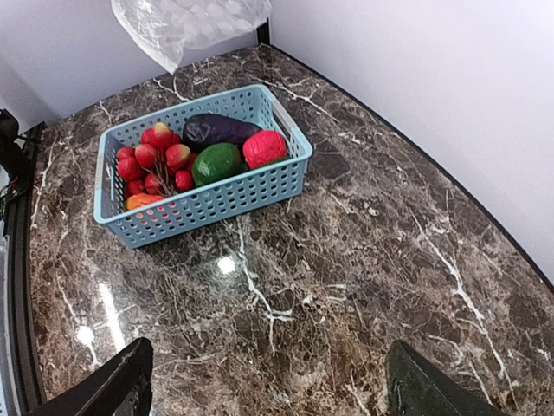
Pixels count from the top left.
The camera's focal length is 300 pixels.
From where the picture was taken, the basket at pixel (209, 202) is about 0.375 m away.
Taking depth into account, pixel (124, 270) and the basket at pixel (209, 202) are 0.158 m apart.
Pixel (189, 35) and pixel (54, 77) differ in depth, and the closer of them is pixel (189, 35).
